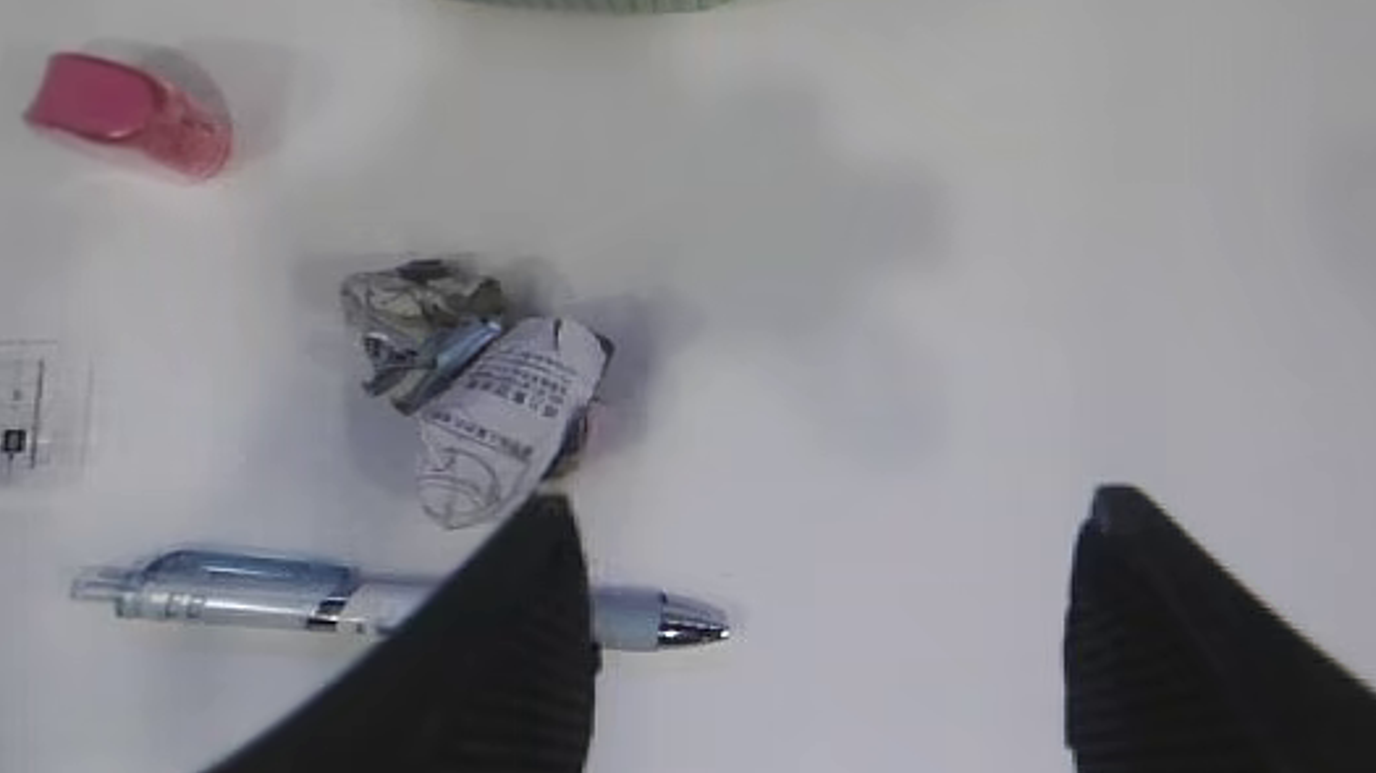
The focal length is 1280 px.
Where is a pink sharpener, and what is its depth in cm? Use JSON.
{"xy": [93, 98], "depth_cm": 29.1}
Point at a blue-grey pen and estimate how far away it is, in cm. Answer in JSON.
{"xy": [192, 583], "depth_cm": 29.6}
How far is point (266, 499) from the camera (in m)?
0.309
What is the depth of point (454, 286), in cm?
30.4
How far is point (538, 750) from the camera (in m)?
0.098
